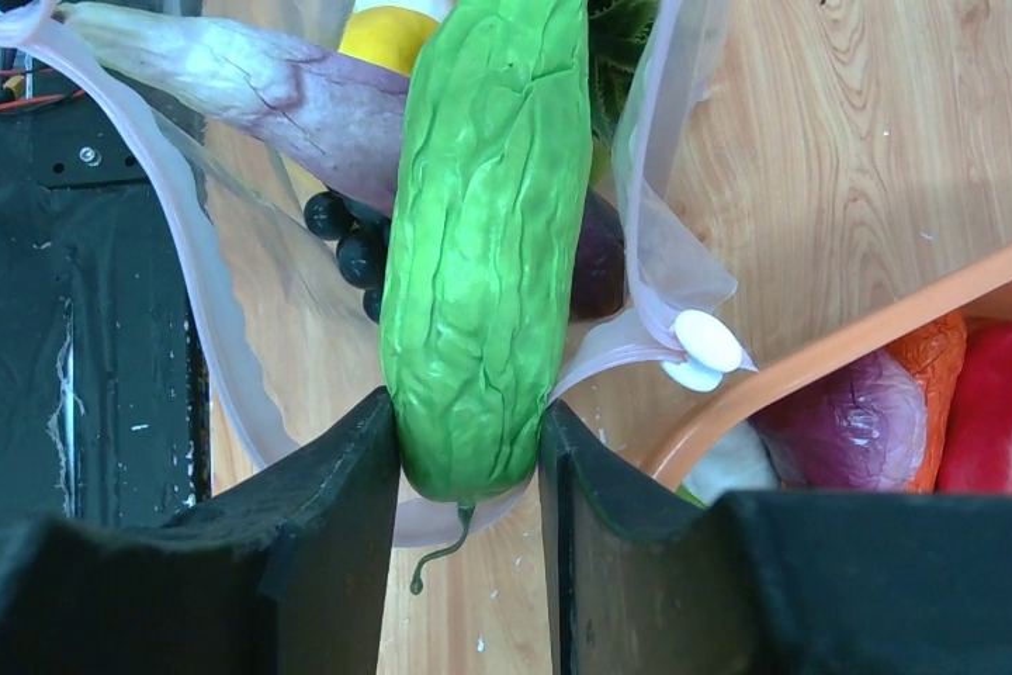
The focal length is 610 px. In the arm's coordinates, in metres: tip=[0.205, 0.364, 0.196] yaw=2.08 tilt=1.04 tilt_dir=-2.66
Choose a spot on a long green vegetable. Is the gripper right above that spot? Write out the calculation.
Long green vegetable: pixel (498, 108)
Going straight down, the gripper lands at: (470, 406)
Gap right in the image ~ 0.006 m
Gap up in the image ~ 0.054 m
Image right, in the arm's axes = (cos(yaw), sin(yaw)) = (cos(2.08), sin(2.08)) = (-0.487, 0.873)
Image up, in the arm's axes = (-sin(yaw), cos(yaw)) = (-0.873, -0.487)
Move = gap right * image right + gap up * image up = 0.006 * (-0.487, 0.873) + 0.054 * (-0.873, -0.487) = (-0.050, -0.021) m
Goal = tip + move = (0.205, 0.364) + (-0.050, -0.021) = (0.155, 0.343) m
Length of the move = sqrt((-0.050)**2 + (-0.021)**2) = 0.054 m
Lined up (within 0.02 m)? 0.054 >= 0.02, so no
